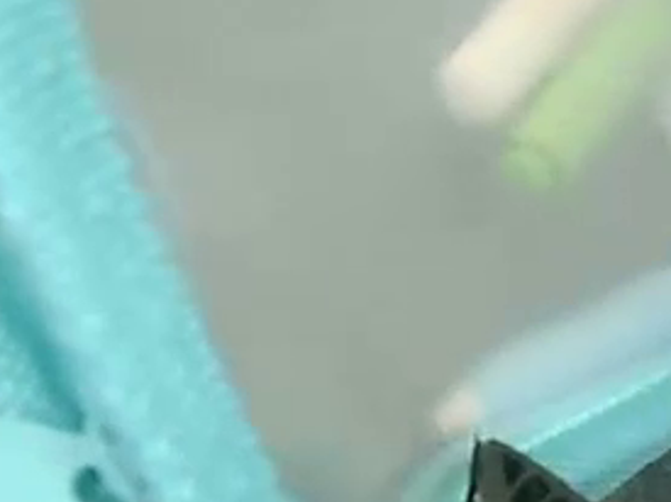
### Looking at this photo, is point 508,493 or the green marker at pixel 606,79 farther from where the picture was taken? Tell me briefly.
It's the green marker at pixel 606,79.

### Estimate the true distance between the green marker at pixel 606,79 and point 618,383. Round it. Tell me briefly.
Around 5 centimetres, point to point.

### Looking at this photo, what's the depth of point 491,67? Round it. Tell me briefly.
The camera is 18 centimetres from point 491,67.

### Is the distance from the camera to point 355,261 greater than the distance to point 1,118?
yes

